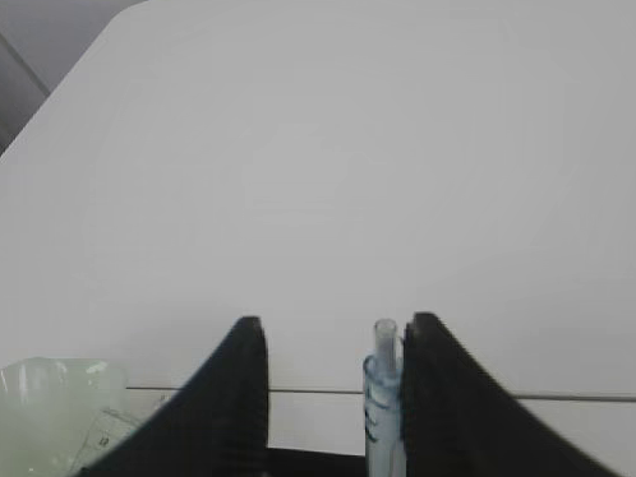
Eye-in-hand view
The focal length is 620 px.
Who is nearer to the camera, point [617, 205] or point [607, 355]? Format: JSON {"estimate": "point [607, 355]"}
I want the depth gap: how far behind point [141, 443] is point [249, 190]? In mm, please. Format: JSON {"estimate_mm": 409}
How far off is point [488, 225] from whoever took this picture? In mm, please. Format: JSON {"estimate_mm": 361}
